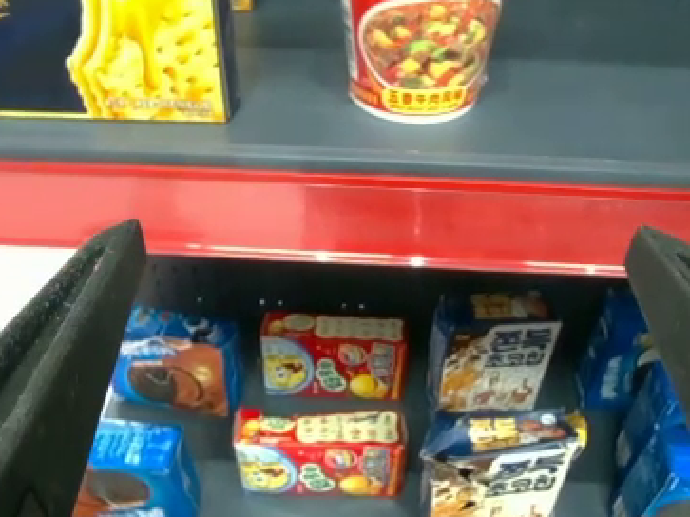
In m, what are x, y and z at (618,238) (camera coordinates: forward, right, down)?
(0.290, 0.125, -0.009)

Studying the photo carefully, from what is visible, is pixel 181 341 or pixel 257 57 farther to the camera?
pixel 181 341

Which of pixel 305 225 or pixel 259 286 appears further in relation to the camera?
pixel 259 286

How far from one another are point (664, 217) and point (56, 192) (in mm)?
278

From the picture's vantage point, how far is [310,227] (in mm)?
290

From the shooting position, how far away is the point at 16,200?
0.29 metres

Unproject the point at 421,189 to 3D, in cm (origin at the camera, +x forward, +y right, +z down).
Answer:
(28.2, 3.3, -3.1)

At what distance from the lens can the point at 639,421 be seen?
0.57 metres

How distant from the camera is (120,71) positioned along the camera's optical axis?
294mm

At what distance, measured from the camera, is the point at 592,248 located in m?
0.29

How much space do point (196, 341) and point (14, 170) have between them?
33.6 cm

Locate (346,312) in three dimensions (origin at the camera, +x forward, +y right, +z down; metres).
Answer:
(0.670, 0.001, 0.059)

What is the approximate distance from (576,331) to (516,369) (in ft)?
0.37

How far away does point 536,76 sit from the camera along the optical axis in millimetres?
363

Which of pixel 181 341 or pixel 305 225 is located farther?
pixel 181 341

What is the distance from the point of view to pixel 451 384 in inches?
23.18

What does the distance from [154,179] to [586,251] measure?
201mm

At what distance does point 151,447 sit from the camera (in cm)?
52.4

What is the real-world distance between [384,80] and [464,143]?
0.05 meters

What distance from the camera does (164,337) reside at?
0.60 metres

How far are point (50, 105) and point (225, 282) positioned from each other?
14.45 inches
